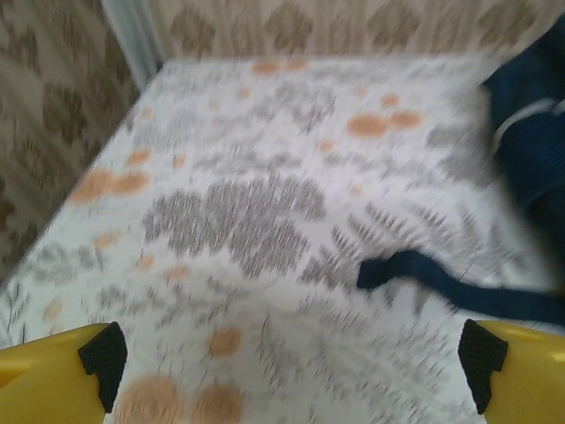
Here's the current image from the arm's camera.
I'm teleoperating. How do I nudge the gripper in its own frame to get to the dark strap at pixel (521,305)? Go 14.8 cm to the right, 7.6 cm down and 10.0 cm forward.
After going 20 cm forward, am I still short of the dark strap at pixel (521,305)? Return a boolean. False
